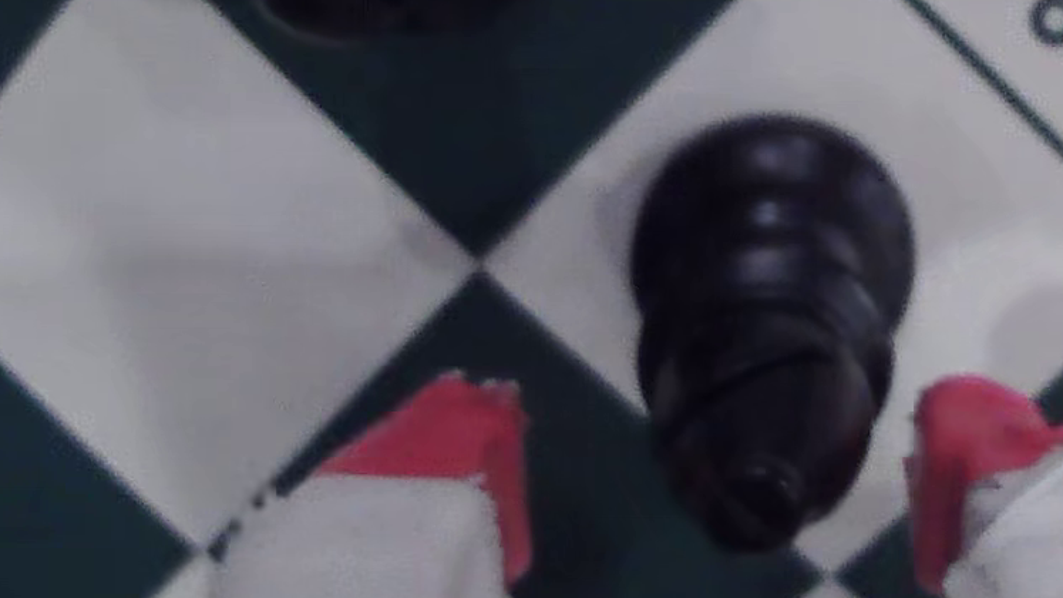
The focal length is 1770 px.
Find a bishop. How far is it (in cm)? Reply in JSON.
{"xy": [763, 308], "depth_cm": 10.6}
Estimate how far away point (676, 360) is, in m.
0.105
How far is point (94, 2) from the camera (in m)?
0.128
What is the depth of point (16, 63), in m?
0.129
